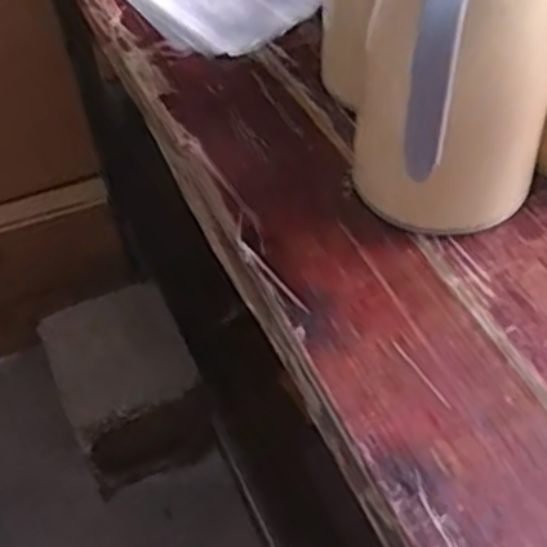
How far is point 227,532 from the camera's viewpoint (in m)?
1.271

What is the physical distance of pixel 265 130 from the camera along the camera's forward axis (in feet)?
2.383

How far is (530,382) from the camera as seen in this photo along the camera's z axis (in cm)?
53.4

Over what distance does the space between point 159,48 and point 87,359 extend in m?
0.567

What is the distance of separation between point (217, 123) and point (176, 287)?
690 millimetres

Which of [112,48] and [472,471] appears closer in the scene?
[472,471]

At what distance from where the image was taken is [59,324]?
48.63 inches

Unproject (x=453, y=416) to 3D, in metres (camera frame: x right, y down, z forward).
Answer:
(0.116, 0.093, 0.518)

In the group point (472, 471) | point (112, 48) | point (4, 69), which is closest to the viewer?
point (472, 471)

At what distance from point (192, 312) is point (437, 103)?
947 mm

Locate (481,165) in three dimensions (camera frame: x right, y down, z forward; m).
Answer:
(0.150, -0.076, 0.590)

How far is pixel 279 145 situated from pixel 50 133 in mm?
669

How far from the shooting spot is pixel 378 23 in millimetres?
564

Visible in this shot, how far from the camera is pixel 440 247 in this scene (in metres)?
0.614

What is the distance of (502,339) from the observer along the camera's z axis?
21.93 inches

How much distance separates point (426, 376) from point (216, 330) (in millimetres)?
886

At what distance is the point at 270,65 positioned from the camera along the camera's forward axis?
0.780m

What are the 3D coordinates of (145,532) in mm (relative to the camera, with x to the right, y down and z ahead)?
(-209, 422, 1279)

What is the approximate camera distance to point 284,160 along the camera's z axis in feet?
2.292

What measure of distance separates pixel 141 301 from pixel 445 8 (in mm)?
850

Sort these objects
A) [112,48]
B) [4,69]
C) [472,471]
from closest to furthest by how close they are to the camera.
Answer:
[472,471] < [112,48] < [4,69]

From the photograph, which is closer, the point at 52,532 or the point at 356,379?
the point at 356,379

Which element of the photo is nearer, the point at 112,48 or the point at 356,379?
the point at 356,379
